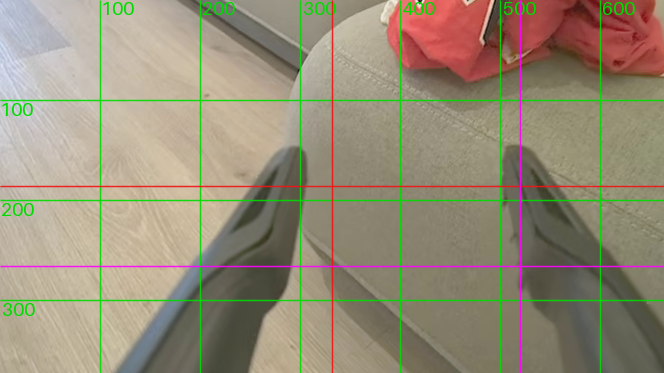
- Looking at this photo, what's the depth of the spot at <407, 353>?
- approximately 23.9 inches
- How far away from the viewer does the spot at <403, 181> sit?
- approximately 16.3 inches
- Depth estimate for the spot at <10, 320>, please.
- approximately 25.7 inches
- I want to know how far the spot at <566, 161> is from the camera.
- approximately 12.9 inches
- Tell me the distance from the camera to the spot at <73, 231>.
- approximately 29.4 inches
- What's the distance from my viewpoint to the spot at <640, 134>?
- approximately 12.8 inches
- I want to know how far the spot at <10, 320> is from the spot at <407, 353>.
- approximately 18.0 inches
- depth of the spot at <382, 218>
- approximately 17.8 inches
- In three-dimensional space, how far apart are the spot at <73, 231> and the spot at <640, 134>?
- approximately 28.0 inches
